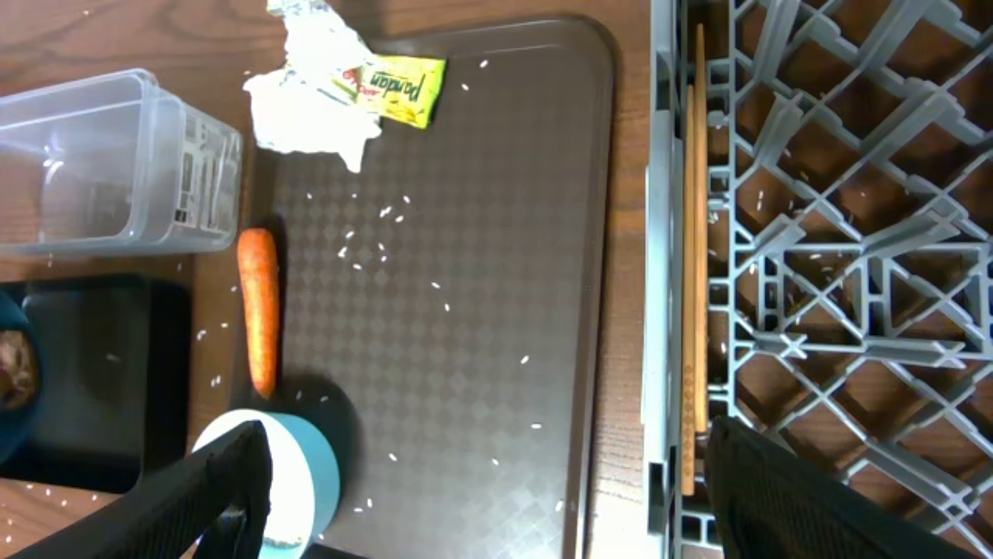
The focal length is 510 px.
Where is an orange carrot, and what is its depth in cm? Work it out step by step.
Pixel: (256, 246)
Edge pixels: (255, 228), (267, 395)
Span in the image = √((267 - 255)² + (395 - 228)²) = 167 px
Actual span ≈ 13.5 cm
Depth = focal length · actual span / span in the image = 510 · 13.5 / 167 = 41.2 cm
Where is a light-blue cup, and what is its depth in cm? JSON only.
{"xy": [304, 491], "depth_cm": 34.2}
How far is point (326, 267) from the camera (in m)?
0.41
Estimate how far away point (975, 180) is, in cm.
26.1
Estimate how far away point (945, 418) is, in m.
0.26
